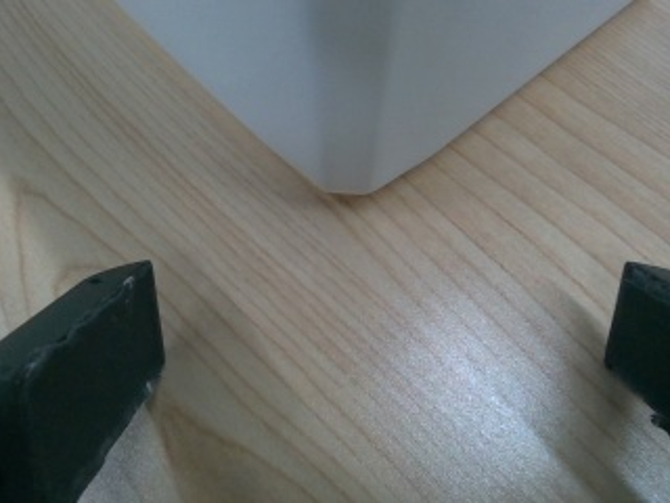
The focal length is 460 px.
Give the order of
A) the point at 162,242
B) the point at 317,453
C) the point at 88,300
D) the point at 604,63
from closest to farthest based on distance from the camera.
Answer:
the point at 88,300
the point at 317,453
the point at 162,242
the point at 604,63

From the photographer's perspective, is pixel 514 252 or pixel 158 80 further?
pixel 158 80

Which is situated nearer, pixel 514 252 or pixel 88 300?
pixel 88 300

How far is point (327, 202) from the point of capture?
0.378 ft

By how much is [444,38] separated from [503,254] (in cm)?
5.2

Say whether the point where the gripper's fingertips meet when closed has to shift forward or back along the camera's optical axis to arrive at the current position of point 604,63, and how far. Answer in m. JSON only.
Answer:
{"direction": "forward", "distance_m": 0.022}

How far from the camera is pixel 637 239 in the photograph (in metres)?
0.11

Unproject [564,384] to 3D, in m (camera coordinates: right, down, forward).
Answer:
(0.048, 0.028, 0.094)

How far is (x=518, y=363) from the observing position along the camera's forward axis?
9.6 centimetres

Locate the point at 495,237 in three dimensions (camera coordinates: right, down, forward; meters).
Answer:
(0.039, -0.003, 0.110)

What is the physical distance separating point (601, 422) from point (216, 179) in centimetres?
10.4

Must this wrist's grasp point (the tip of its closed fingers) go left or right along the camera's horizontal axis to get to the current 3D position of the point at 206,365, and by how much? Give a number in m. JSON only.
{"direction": "left", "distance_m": 0.038}

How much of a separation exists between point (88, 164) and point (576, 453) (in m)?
0.13

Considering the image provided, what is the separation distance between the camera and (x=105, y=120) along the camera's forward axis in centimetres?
12.9

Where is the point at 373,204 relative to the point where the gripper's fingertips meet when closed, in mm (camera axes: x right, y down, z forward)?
(-1, -18, 2)

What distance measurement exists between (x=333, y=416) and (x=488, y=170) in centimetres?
7.3

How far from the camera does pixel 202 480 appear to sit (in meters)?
0.09

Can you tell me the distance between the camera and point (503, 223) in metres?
0.11

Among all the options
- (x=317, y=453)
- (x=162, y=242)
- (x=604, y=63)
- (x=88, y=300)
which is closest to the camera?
(x=88, y=300)

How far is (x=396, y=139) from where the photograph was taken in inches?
3.68

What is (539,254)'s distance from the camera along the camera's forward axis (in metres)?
0.11

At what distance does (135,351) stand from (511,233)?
3.39 inches

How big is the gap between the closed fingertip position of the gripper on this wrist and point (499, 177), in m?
0.04

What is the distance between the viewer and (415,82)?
0.08 metres

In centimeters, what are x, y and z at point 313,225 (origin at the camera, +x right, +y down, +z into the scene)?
(-0.5, -0.6, 11.3)

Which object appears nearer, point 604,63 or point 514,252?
point 514,252

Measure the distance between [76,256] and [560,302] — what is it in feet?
0.38
